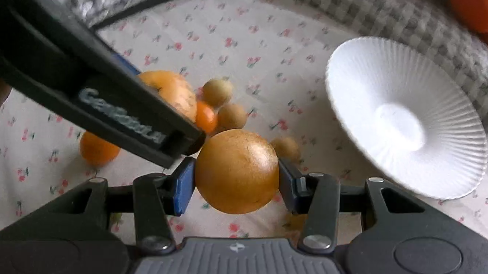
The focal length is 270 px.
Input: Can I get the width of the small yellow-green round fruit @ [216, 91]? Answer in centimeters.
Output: 2.8 centimeters, roughly.
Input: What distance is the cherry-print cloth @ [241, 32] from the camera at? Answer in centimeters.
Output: I'd say 34.6 centimeters.
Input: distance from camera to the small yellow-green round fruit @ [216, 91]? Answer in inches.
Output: About 9.9 inches.
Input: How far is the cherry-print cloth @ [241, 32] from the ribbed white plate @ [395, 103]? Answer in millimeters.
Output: They're about 214 millimeters apart.
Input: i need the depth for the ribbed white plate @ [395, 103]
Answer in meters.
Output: 0.283 meters from the camera.
